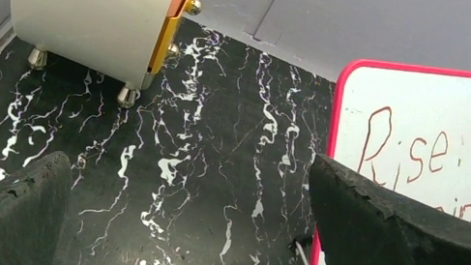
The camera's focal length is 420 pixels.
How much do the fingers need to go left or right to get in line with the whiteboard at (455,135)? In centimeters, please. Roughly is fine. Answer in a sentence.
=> Relative to the jaws, the side-to-side position of the whiteboard at (455,135) is 26 cm to the right.
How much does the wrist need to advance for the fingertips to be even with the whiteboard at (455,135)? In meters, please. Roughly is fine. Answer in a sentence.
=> In the pointing direction, the distance still to close between the jaws and the whiteboard at (455,135) is 0.17 m.
